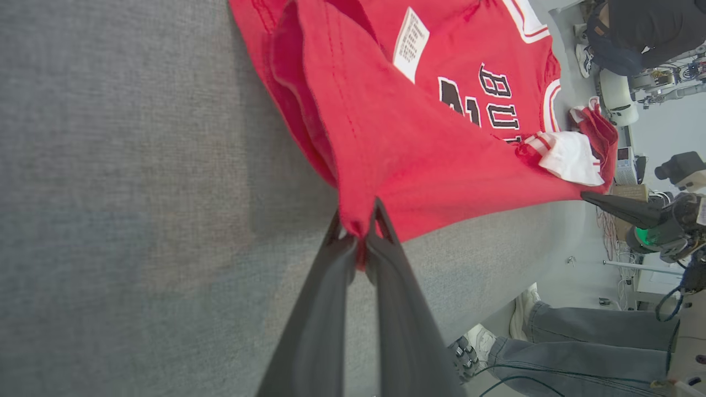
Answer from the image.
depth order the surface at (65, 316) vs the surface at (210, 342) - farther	the surface at (210, 342)
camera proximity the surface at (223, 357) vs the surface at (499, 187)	the surface at (223, 357)
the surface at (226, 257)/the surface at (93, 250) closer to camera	the surface at (93, 250)
